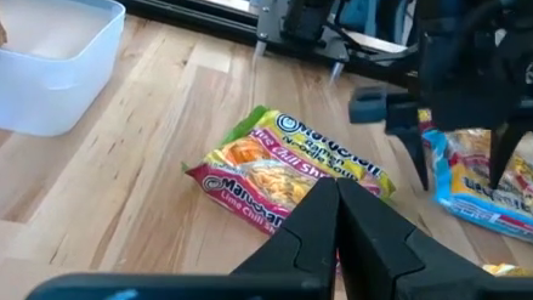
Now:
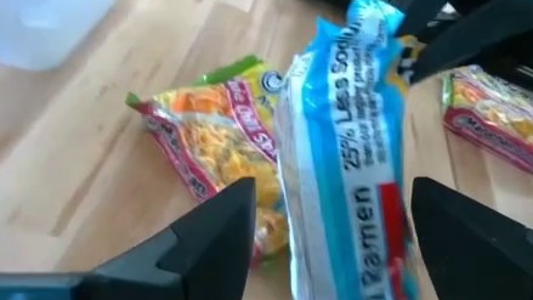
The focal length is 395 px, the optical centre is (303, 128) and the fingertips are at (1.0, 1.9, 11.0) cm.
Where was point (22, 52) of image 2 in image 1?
[37, 120]
